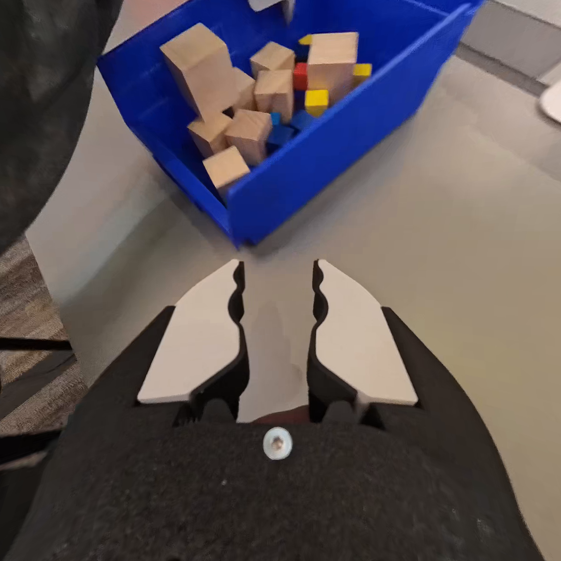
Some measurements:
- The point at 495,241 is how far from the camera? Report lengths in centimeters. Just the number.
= 22.7
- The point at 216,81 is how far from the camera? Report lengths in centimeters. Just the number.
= 24.0
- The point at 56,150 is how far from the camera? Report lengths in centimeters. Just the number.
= 17.1
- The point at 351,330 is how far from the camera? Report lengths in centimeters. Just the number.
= 8.2
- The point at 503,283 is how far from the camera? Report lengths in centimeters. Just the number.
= 21.4
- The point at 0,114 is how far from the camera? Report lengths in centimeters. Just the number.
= 14.2
